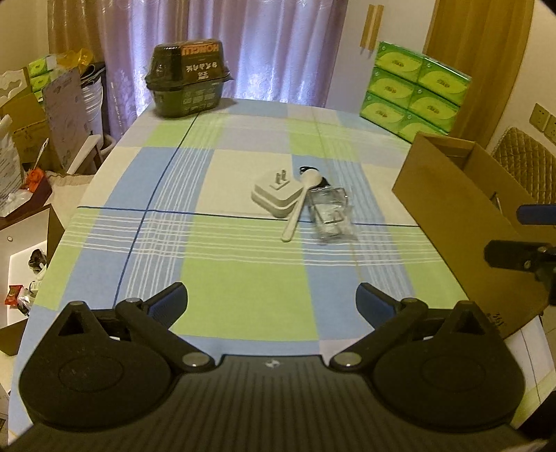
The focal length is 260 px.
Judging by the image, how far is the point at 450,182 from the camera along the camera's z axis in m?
0.31

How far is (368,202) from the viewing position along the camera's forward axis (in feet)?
1.37

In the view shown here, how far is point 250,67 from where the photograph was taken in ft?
4.37

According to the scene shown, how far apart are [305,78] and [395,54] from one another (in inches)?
37.60

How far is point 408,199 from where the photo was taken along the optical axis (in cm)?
41.3

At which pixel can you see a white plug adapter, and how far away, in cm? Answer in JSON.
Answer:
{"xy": [276, 195], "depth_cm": 35.7}

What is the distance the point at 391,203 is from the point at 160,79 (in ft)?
1.72

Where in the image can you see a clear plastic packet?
(330, 212)

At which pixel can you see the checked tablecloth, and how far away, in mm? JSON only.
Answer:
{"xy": [243, 271], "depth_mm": 296}

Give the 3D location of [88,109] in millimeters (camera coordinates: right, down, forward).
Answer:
(-984, -603, 1028)

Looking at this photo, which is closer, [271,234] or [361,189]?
[271,234]

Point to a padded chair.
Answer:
[525, 167]

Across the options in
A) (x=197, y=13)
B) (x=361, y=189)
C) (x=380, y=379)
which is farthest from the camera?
(x=197, y=13)

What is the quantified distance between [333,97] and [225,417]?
59.85 inches

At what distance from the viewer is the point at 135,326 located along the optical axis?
0.07 m

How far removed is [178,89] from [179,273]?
40.5 cm

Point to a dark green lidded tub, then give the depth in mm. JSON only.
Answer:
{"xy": [188, 78], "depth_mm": 472}

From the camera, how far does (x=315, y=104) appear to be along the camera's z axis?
1493 millimetres

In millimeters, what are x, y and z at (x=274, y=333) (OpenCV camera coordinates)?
(1, 113, 246)

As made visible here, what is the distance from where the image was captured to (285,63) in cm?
130.7

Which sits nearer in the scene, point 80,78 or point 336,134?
point 336,134

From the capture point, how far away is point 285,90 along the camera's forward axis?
143.8 cm

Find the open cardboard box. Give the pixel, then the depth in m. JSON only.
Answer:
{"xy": [462, 216], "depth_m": 0.300}
